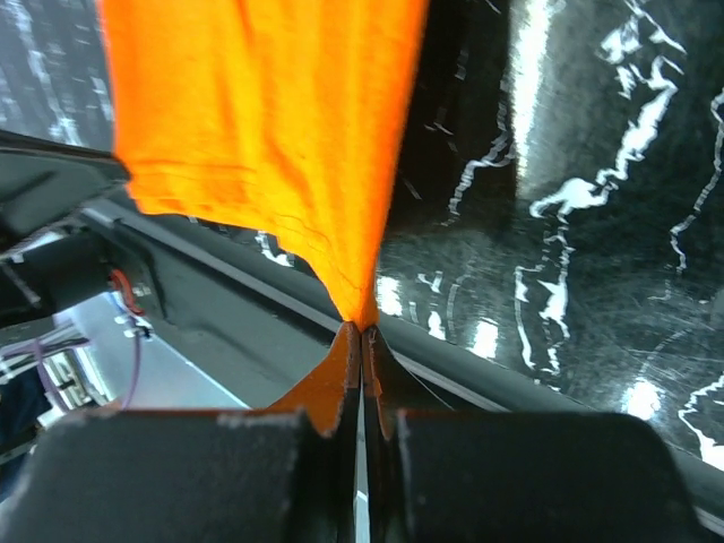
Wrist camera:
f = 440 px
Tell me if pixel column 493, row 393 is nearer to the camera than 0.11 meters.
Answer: No.
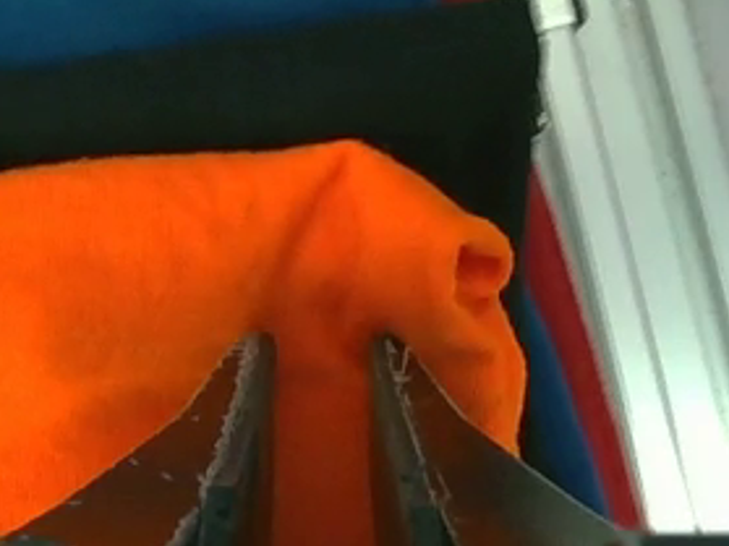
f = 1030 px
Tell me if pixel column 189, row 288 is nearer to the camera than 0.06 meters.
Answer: No.
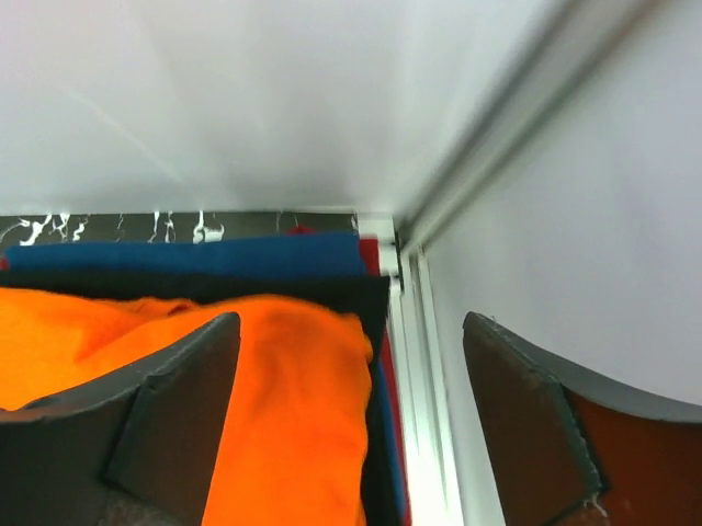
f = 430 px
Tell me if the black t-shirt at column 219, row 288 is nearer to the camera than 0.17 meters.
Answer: No.
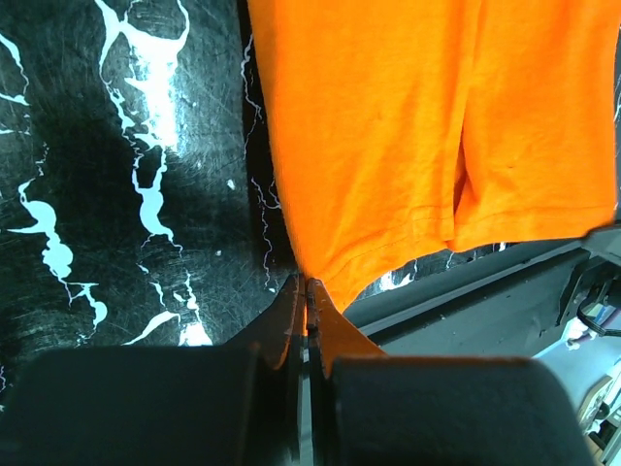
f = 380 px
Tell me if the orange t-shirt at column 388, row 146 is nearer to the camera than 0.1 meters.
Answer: No.
